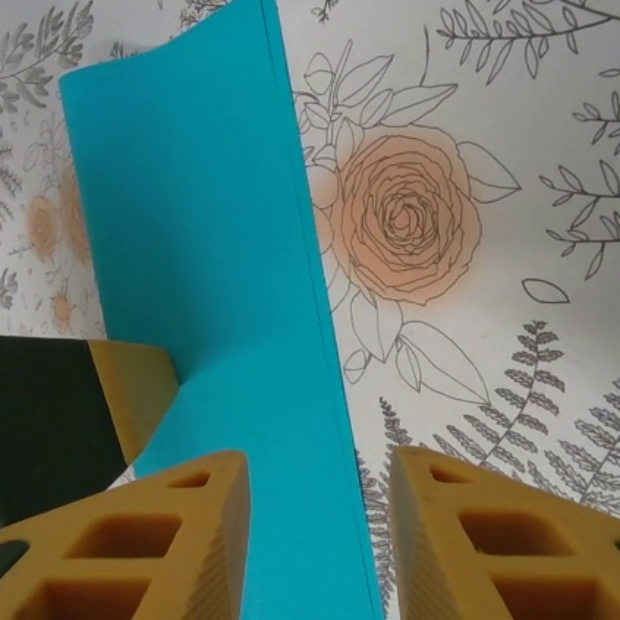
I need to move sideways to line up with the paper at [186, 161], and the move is 4.0 cm to the left.
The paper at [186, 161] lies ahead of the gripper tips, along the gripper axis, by 10.4 cm.
